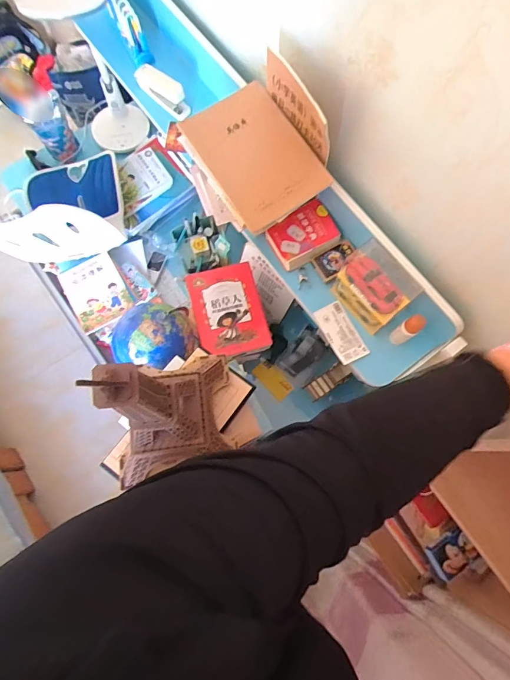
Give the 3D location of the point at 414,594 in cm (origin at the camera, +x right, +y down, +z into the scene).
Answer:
(38.9, 61.9, 92.4)

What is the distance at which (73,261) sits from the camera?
1097 mm

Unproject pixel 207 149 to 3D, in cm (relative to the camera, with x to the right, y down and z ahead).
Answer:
(-8.2, -33.0, 65.9)

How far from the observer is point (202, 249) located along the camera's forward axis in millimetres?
1111

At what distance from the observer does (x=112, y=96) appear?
117.5 cm

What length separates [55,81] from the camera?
1.265 metres

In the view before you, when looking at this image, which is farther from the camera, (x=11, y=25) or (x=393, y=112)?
(x=11, y=25)

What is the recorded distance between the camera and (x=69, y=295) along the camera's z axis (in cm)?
111.9

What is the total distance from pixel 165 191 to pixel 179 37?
417mm

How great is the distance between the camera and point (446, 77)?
1.523 feet

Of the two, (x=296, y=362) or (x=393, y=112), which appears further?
(x=296, y=362)

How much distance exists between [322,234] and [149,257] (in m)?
0.615

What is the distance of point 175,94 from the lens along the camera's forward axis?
83.5cm

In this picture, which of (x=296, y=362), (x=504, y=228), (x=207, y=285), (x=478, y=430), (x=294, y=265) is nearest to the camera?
(x=478, y=430)

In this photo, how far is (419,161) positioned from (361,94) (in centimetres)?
13.8

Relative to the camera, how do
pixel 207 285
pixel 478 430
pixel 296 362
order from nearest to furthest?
pixel 478 430 < pixel 207 285 < pixel 296 362

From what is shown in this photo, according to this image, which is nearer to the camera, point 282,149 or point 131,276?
point 282,149

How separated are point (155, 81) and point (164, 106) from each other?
0.049m

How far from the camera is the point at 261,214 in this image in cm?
67.3

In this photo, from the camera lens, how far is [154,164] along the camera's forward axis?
118.1 cm

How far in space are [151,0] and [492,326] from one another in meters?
0.991

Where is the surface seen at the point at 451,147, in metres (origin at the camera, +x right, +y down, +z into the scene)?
(0.273, -0.267, 0.527)

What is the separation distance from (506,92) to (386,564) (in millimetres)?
1032
